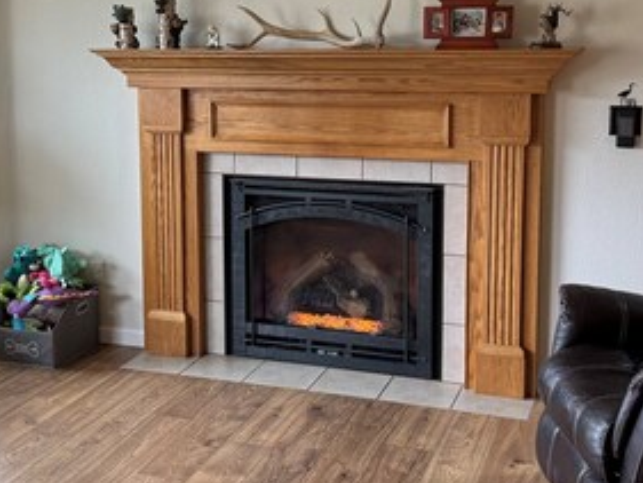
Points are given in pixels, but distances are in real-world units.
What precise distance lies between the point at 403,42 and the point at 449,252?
0.88m

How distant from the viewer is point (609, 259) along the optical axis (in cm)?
372

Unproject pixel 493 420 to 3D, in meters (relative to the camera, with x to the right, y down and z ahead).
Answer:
(0.64, 0.67, 3.63)

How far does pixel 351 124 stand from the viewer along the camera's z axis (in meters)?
3.86

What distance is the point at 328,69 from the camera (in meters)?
3.72

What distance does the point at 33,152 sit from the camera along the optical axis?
4.39 meters

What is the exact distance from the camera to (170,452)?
3.33 m

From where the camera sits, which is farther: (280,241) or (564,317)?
(280,241)

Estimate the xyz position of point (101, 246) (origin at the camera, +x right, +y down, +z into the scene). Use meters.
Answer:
(-1.04, 0.02, 4.40)

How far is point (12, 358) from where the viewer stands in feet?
13.8

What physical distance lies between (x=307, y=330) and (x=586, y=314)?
146cm

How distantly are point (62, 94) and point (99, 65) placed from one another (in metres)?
0.25

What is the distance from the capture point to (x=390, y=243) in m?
4.01

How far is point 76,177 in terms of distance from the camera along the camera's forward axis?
4.36 meters

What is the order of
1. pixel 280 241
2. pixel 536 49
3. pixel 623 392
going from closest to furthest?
pixel 623 392, pixel 536 49, pixel 280 241

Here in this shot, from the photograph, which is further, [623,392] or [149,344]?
[149,344]

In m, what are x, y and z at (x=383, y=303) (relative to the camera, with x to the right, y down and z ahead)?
(0.26, 0.26, 4.08)

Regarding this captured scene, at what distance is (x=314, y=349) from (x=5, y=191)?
1679mm

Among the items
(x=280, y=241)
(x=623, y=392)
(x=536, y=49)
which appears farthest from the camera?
(x=280, y=241)

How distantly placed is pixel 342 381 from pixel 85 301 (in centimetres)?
124

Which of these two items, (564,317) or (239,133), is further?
(239,133)

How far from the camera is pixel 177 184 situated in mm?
4117

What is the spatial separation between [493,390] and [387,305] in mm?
561
